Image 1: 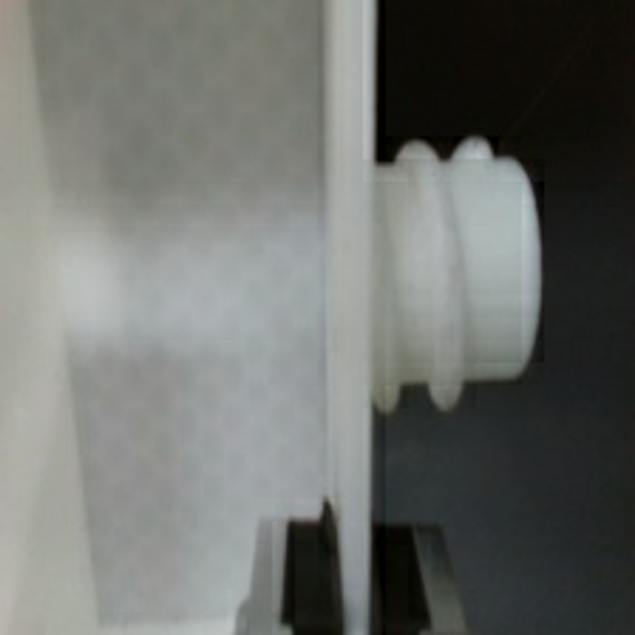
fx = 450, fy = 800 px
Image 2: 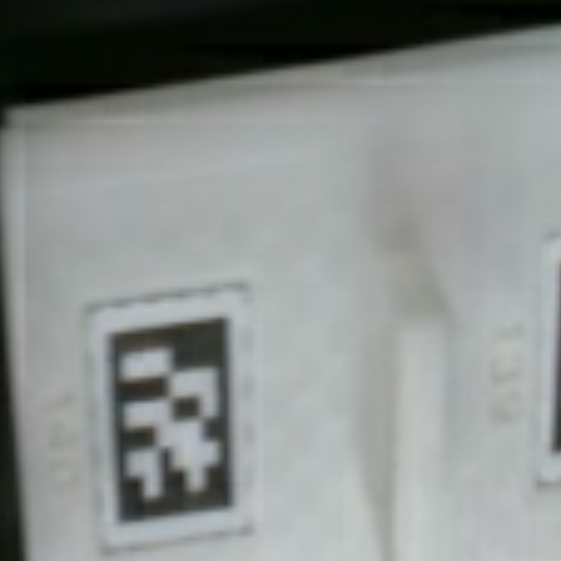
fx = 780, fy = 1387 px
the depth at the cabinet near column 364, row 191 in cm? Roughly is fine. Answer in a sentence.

It's 13 cm away.

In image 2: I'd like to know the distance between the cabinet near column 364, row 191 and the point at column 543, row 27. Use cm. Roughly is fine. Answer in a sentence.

My estimate is 4 cm.

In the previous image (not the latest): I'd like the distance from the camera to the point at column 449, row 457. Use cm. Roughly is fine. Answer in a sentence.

I'd estimate 14 cm.

